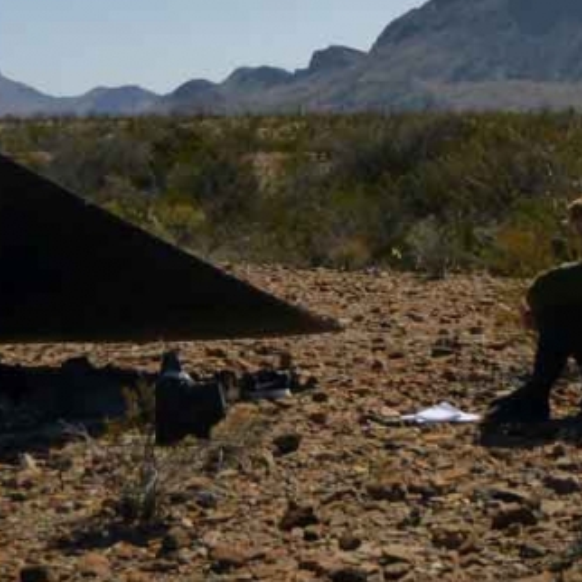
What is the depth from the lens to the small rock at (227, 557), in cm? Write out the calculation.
Edges: (208, 556), (251, 555)
Actual span parallel to the image plane ~ 14.7 cm
Span in pixels = sqrt((251 - 208)**2 + (556 - 555)**2) = 43 px
Focal length ~ 1360 px
Depth = focal length * actual span / span in pixels = 1360 * 14.7 / 43 = 464.9 cm
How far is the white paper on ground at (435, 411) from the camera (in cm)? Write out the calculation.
Edges: (399, 418), (482, 416)
Actual span parallel to the image plane ~ 37.8 cm
Span in pixels = sqrt((482 - 399)**2 + (418 - 416)**2) = 83 px
Depth = focal length * actual span / span in pixels = 1360 * 37.8 / 83 = 619.4 cm
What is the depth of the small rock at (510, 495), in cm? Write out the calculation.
Edges: (488, 491), (532, 500)
Actual span parallel to the image plane ~ 16.4 cm
Span in pixels = sqrt((532 - 488)**2 + (500 - 491)**2) = 45 px
Depth = focal length * actual span / span in pixels = 1360 * 16.4 / 45 = 495.6 cm
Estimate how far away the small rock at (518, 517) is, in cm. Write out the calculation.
Edges: (491, 520), (539, 514)
Actual span parallel to the image plane ~ 16.7 cm
Span in pixels = sqrt((539 - 491)**2 + (520 - 514)**2) = 48 px
Depth = focal length * actual span / span in pixels = 1360 * 16.7 / 48 = 473.2 cm
